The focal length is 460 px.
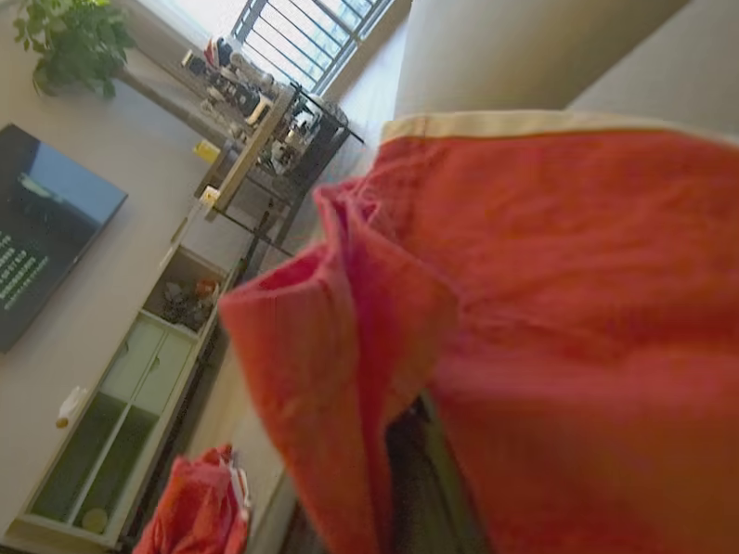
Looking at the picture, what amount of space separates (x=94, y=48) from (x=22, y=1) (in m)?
0.724

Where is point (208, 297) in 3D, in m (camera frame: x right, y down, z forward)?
(-0.899, 0.115, 2.572)

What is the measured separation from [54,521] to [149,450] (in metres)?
0.416

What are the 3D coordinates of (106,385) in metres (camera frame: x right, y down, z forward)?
(-1.165, 0.482, 2.022)

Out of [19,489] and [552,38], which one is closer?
[552,38]

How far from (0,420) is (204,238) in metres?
1.282

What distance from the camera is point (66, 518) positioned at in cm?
180.7

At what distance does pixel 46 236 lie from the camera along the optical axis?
2.329 meters

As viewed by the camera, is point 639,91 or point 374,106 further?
point 374,106

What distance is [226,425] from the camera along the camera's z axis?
73.82 inches

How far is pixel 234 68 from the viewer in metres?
2.670

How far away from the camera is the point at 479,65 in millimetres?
588

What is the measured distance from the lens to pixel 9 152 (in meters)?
2.431

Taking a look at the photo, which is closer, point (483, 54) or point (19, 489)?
point (483, 54)

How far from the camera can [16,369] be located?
6.653 ft

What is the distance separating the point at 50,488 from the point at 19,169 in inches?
65.49

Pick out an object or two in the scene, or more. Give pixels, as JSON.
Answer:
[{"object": "red fabric", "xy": [654, 314]}]

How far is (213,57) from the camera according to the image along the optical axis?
9.215 ft
